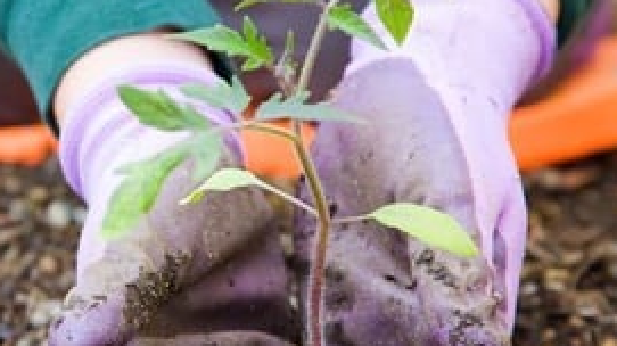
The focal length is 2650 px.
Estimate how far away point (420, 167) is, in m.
0.930
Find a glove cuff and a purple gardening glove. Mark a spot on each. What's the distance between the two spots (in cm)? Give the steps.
Glove cuff: at (474, 35), depth ~ 99.6 cm
Purple gardening glove: at (442, 165), depth ~ 92.5 cm
Difference across the image ~ 5.3 cm
Depth difference = 99.6 - 92.5 = 7.1 cm
Distance = sqrt(difference across the image**2 + depth difference**2) = sqrt(5.3**2 + 7.1**2) = 8.9 cm
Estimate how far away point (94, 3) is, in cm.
102.0
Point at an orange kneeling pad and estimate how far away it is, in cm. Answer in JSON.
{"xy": [536, 133], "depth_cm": 129.7}
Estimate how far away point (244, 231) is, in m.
0.946
